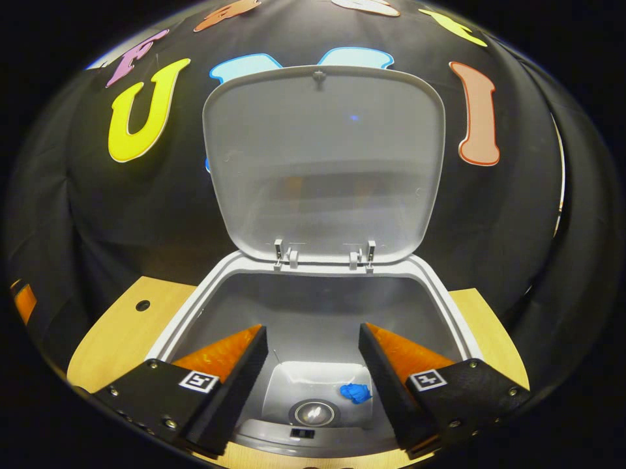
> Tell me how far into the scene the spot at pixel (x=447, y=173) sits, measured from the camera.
Around 32.6cm
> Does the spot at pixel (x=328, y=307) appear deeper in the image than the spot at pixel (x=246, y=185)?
Yes
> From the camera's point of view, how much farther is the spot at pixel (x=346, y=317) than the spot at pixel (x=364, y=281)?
Around 4.3cm
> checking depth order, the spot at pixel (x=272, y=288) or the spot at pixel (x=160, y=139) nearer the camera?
The spot at pixel (x=272, y=288)
